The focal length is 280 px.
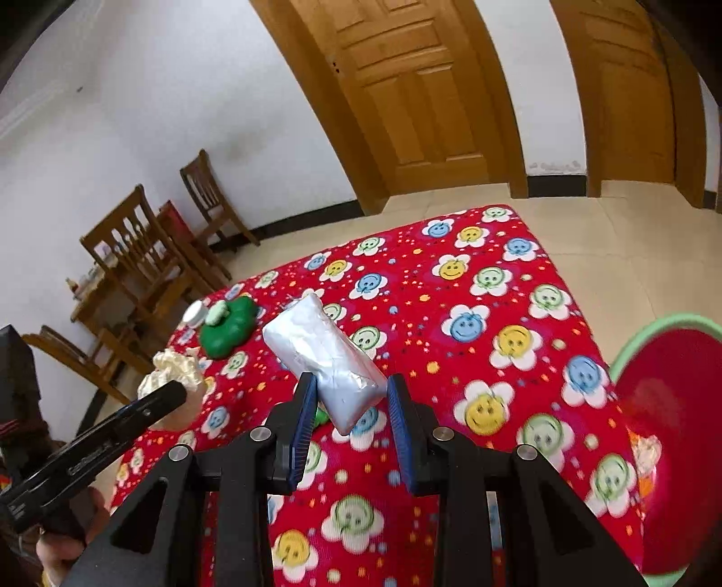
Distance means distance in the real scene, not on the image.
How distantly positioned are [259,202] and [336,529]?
206.2cm

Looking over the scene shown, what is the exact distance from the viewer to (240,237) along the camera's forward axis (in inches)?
85.04

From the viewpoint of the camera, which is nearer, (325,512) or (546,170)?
(325,512)

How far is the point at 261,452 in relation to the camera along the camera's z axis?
0.232 feet

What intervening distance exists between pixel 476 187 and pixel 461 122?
1.317ft

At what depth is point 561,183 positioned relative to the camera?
1.016 metres

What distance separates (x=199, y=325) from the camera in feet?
1.154

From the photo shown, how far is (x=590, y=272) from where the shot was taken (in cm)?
75.5

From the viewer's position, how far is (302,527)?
141 millimetres

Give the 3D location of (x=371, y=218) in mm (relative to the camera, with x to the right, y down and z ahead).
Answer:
(97, -542, 1626)

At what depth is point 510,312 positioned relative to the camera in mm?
192

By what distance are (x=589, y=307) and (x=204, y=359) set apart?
1.048m

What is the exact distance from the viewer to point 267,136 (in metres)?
1.409

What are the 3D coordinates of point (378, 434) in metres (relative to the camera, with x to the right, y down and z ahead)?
(0.016, 0.085, 0.175)

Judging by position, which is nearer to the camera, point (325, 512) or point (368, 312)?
point (325, 512)

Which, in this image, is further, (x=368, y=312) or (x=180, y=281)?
(x=180, y=281)

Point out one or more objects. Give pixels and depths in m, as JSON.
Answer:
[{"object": "silver foil packet", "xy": [325, 356], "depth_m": 0.118}]

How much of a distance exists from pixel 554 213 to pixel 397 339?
1305 millimetres
